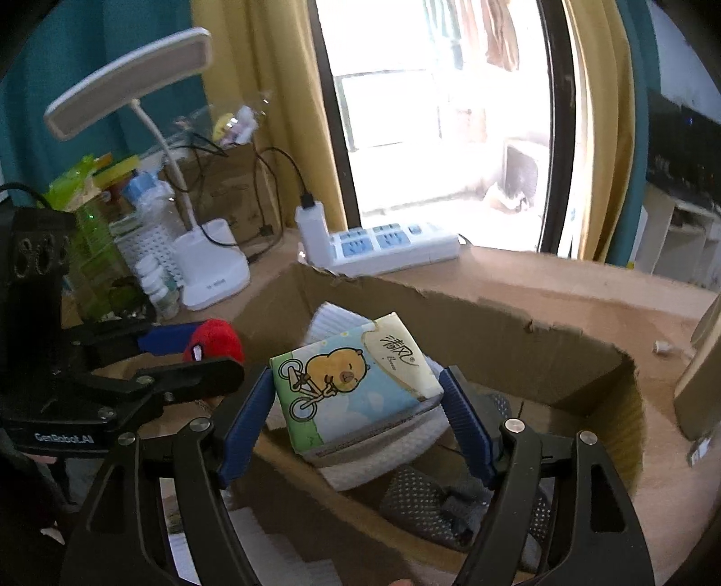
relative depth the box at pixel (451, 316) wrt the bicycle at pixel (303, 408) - 2.5 inches.
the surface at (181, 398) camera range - 3.9 inches.
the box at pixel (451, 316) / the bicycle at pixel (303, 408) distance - 4.2 inches.
